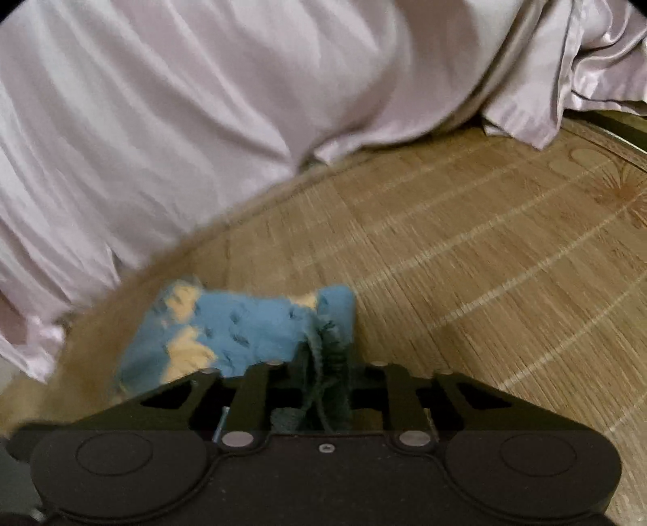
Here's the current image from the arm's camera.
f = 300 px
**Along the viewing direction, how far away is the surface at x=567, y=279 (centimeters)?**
15.9 centimeters.

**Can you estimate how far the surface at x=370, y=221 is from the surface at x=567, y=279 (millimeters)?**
189 millimeters.

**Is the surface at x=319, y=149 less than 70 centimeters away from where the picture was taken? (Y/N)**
Y.

